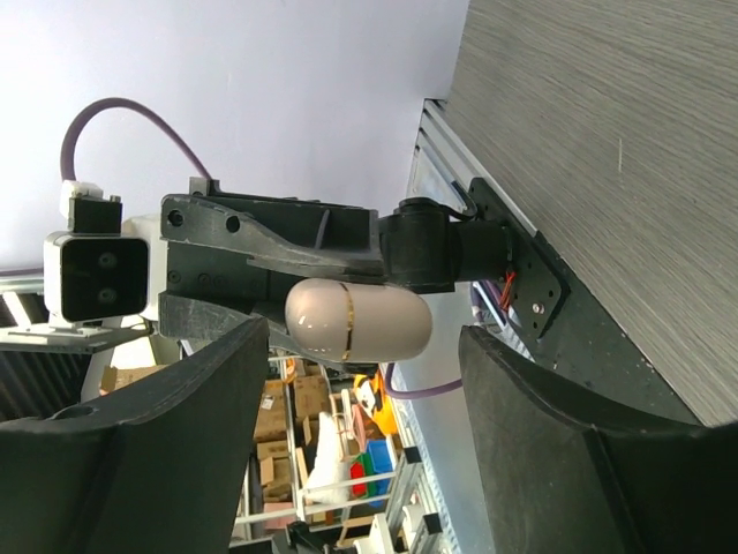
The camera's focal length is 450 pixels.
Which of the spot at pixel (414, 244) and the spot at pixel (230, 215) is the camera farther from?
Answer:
spot at pixel (414, 244)
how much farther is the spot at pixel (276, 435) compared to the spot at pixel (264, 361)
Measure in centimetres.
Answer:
357.8
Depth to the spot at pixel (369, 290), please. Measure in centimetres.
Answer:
13.7
